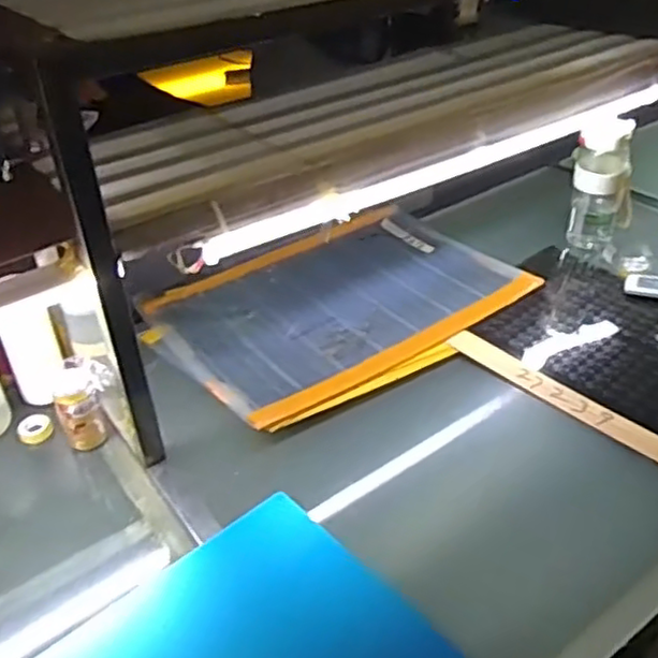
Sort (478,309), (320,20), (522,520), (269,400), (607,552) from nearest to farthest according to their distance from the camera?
(607,552) → (522,520) → (269,400) → (478,309) → (320,20)

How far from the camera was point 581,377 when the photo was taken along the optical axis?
41.23 inches

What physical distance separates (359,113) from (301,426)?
1.523 ft

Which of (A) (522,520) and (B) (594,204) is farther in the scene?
(B) (594,204)

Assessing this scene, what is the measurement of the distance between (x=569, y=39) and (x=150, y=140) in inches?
31.48

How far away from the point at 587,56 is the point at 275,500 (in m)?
0.94

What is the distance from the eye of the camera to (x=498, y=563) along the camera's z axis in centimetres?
88.5

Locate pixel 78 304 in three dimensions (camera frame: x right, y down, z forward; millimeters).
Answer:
(-356, -35, 1037)

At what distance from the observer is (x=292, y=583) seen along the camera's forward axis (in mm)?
871

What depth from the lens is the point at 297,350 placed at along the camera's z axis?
1115mm

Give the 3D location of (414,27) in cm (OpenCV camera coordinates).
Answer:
(30.9, -108.4, 259.1)

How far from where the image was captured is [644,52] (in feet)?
4.20

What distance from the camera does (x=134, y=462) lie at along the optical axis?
0.96 meters

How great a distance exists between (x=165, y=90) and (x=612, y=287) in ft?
6.39

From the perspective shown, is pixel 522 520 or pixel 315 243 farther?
pixel 315 243

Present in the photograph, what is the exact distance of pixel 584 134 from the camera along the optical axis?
1.25 metres

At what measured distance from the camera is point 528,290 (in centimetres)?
121.8

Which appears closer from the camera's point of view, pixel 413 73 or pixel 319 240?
pixel 413 73

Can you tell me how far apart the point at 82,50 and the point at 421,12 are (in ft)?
6.94

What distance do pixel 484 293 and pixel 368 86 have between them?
391 mm

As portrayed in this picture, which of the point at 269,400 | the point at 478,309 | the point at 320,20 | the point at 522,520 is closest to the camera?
the point at 522,520

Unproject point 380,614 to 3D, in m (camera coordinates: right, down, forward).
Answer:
(0.061, 0.336, 0.862)

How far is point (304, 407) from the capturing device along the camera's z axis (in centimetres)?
100.8
